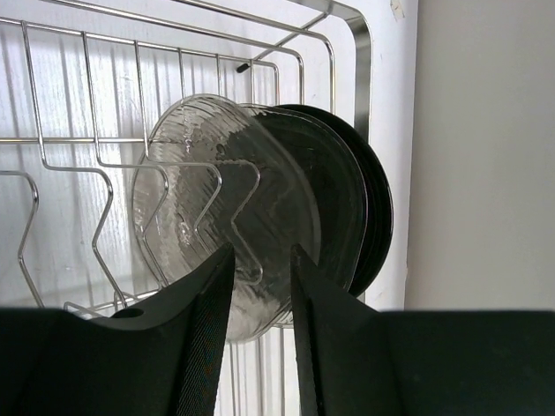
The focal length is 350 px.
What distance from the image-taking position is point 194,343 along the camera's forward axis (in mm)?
73

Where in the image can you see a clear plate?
(198, 198)

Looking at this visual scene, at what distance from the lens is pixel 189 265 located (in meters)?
0.258

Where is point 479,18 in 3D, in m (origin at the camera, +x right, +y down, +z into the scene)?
(0.243, -0.229, 0.415)

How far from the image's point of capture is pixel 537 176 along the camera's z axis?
0.391m

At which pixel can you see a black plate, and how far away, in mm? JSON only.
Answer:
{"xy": [347, 208], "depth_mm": 200}

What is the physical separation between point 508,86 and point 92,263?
18.44 inches

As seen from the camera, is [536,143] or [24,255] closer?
[24,255]

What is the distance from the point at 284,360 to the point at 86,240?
248mm

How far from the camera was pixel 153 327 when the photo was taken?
0.194 feet

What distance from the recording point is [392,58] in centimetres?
44.0

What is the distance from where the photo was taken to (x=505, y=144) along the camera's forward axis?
0.413 metres

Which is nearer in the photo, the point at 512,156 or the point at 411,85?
the point at 512,156

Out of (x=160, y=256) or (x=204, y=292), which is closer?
(x=204, y=292)

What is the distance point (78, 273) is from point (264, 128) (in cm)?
16.3

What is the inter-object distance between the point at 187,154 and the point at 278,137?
0.068m

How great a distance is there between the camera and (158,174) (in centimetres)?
25.2

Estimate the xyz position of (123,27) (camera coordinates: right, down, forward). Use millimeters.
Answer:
(-107, -125, 237)

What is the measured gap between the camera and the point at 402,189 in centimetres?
49.6
